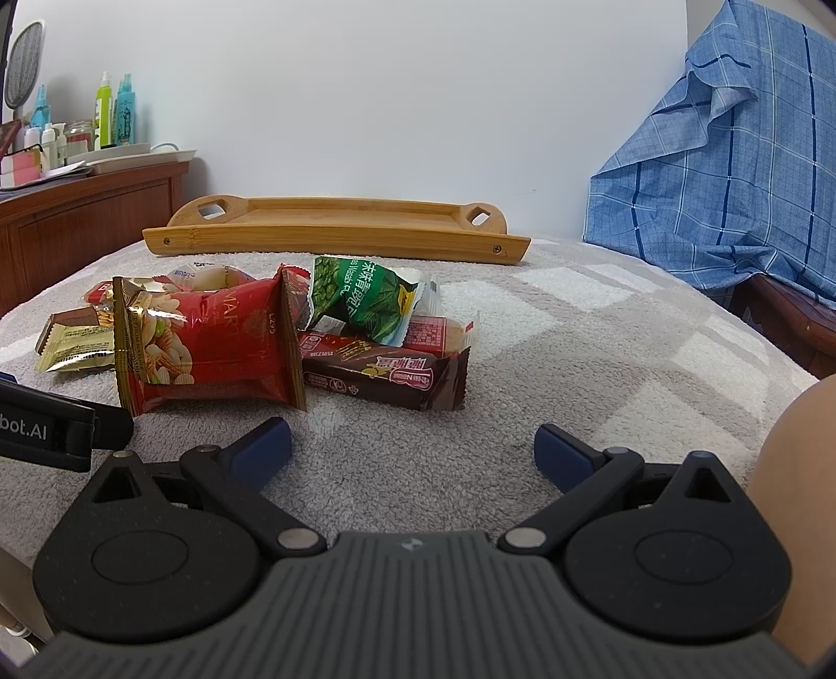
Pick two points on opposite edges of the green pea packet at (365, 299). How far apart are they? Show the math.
Physical span: about 5.6 cm
Edges: (311, 288), (412, 310)
Span in pixels = sqrt((412 - 311)^2 + (310 - 288)^2) = 103 px
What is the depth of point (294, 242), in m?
0.331
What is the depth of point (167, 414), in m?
0.146
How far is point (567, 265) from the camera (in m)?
0.386
